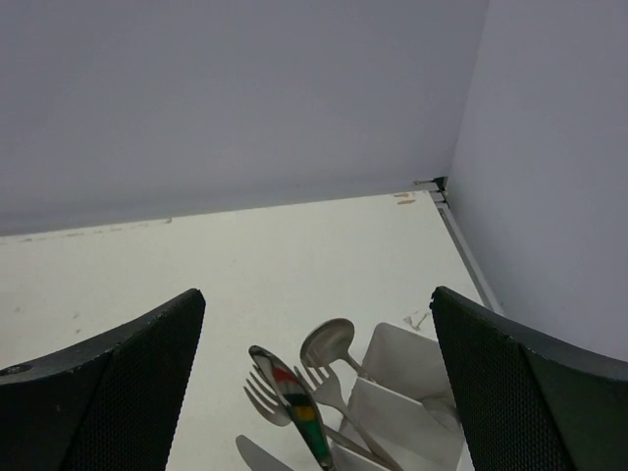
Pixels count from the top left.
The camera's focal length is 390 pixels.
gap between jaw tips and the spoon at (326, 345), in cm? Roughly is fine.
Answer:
16
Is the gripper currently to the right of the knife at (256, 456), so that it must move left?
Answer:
yes
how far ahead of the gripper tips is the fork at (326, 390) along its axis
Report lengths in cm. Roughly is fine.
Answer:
2
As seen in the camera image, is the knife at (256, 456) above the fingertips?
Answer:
no
